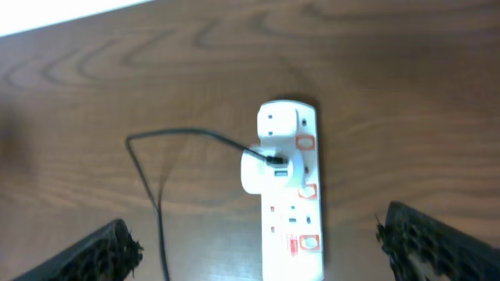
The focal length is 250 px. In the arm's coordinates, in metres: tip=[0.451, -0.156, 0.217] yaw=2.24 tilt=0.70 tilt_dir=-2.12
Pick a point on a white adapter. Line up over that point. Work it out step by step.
White adapter: pixel (285, 183)
Where the gripper would land: (298, 207)
Offset right in the picture ≈ -0.009 m
Offset up in the picture ≈ 0.026 m
Picture right, in the arm's axes = (cos(yaw), sin(yaw)) = (cos(2.24), sin(2.24)) = (-0.620, 0.784)
Picture up, in the arm's axes = (-sin(yaw), cos(yaw)) = (-0.784, -0.620)
Move = offset right · picture right + offset up · picture up = -0.009 · (-0.620, 0.784) + 0.026 · (-0.784, -0.620) = (-0.015, -0.023) m
New position = tip + move = (0.451, -0.156) + (-0.015, -0.023) = (0.436, -0.179) m
Length of the move = √((-0.015)² + (-0.023)²) = 0.027 m
Lined up already (within 0.02 m)? 0.027 ≥ 0.02, so no
